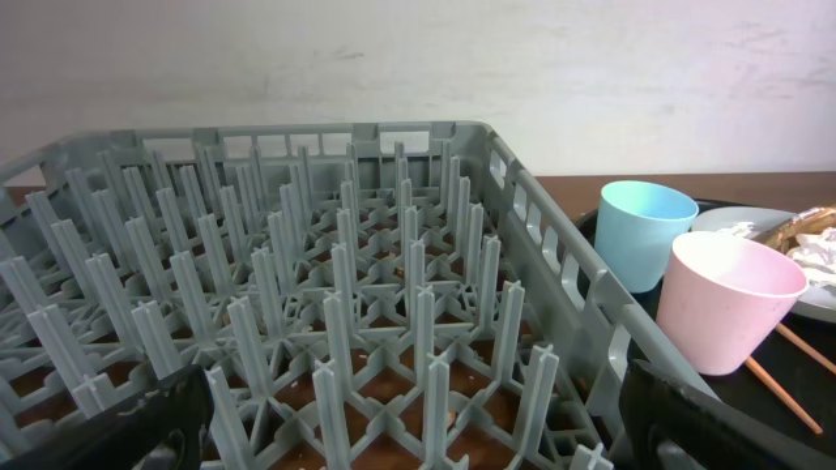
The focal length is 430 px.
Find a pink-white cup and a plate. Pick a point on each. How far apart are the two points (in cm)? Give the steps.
Pink-white cup: pixel (729, 295), depth ≈ 26.2 cm
Plate: pixel (814, 307), depth ≈ 34.5 cm
Offset across the image ≈ 13.3 cm
Depth offset = 34.5 - 26.2 = 8.3 cm
Distance = √(offset across the image² + depth offset²) = √(13.3² + 8.3²) = 15.7 cm
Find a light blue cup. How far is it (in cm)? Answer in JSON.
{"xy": [628, 219], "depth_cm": 34.8}
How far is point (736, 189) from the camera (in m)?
0.599
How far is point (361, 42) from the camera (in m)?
0.536
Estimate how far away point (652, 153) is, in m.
0.634
